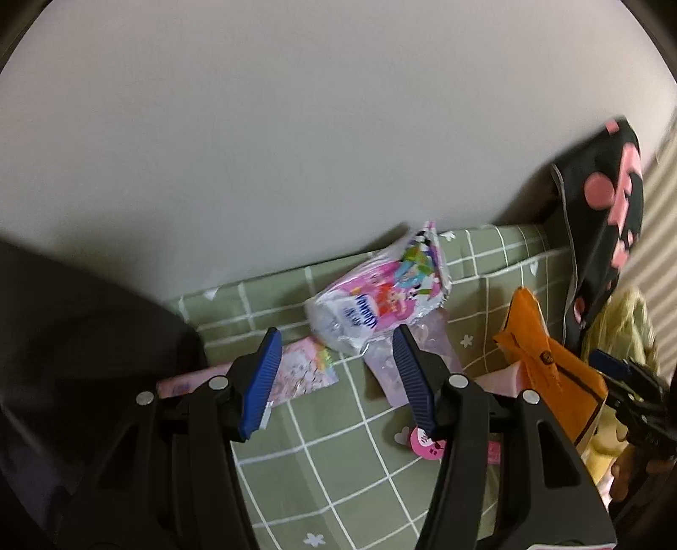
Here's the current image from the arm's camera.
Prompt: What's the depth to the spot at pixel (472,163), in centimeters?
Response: 16

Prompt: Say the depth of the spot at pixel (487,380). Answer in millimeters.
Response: 174

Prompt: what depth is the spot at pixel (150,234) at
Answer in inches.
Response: 4

